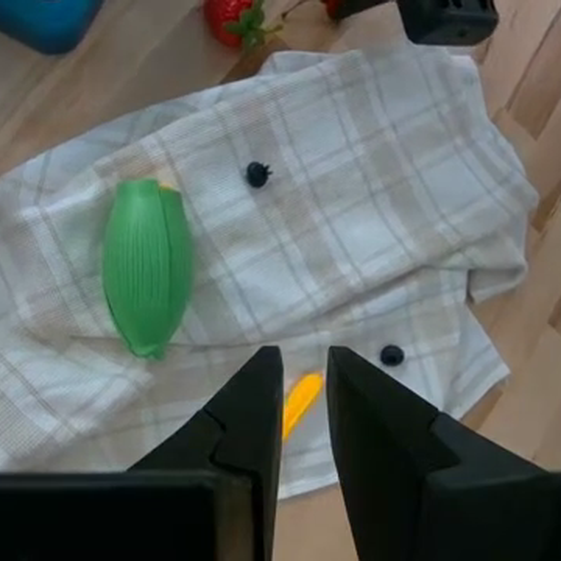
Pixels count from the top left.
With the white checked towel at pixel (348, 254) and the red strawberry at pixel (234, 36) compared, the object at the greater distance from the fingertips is the red strawberry.
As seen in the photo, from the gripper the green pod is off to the left.
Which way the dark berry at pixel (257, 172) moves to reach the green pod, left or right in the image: left.
